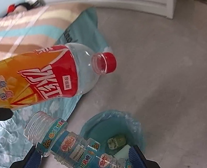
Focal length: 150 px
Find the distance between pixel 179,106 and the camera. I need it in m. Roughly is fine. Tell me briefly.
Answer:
Around 0.65 meters.
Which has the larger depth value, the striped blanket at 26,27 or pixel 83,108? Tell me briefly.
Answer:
Pixel 83,108 is more distant.
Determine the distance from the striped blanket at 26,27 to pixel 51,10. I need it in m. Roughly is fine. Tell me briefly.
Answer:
I get 0.15 meters.
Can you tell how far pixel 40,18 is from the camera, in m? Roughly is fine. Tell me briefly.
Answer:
Around 0.60 meters.
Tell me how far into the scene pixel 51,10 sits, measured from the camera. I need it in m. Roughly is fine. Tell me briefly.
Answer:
Its depth is about 0.60 meters.
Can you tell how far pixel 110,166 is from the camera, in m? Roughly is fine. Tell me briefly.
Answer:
Its depth is about 0.09 meters.
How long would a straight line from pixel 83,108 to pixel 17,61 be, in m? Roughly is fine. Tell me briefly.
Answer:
Straight line: 0.66 meters.
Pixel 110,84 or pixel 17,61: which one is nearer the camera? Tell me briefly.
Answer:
Looks like pixel 17,61.
